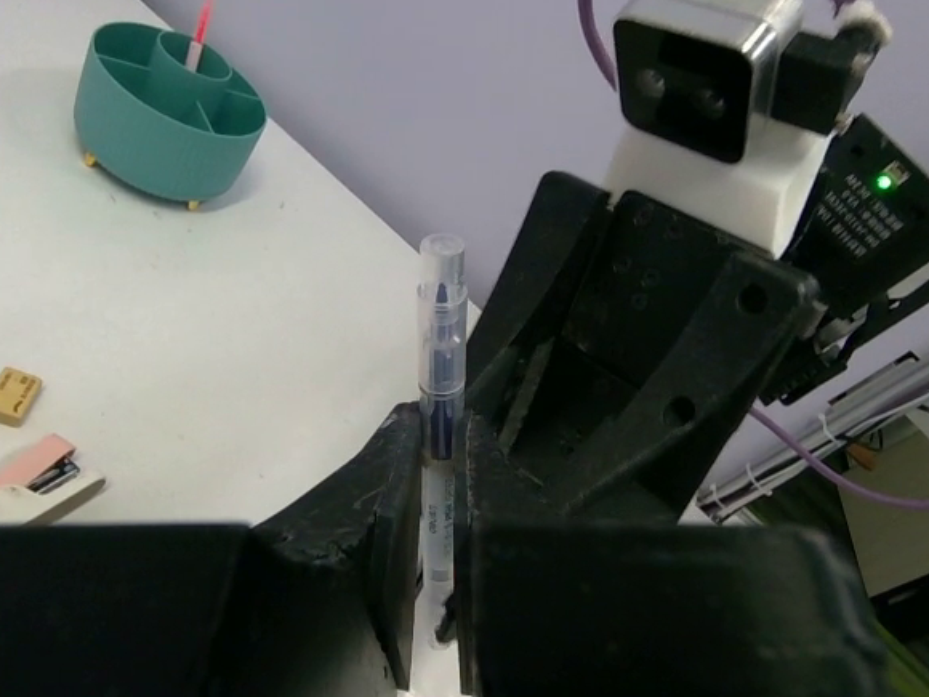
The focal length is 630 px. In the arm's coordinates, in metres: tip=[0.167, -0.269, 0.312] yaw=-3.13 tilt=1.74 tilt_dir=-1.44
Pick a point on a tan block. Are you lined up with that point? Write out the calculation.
Tan block: pixel (10, 394)
Spot straight below the gripper: below the image
Error right in the image ≈ -0.135 m
Error up in the image ≈ 0.169 m
Image right, in the arm's axes = (cos(yaw), sin(yaw)) = (cos(-3.13), sin(-3.13)) = (-1.000, -0.012)
Image up, in the arm's axes = (-sin(yaw), cos(yaw)) = (0.012, -1.000)
Move = error right · image right + error up · image up = -0.135 · (-1.000, -0.012) + 0.169 · (0.012, -1.000) = (0.137, -0.167) m
Target = tip + move = (0.167, -0.269) + (0.137, -0.167) = (0.304, -0.436) m
Length of the move = √(0.137² + (-0.167)²) = 0.216 m
Lined up (within 0.02 m)? 0.216 ≥ 0.02, so no
